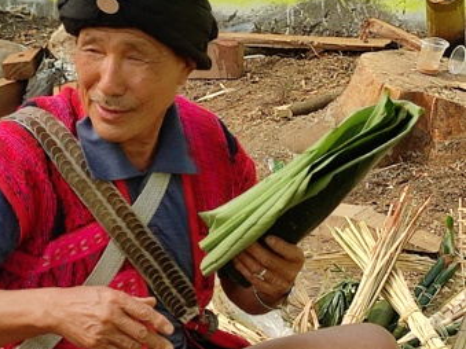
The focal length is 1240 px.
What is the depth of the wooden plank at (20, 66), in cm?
648.4
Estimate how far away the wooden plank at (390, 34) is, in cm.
678.5
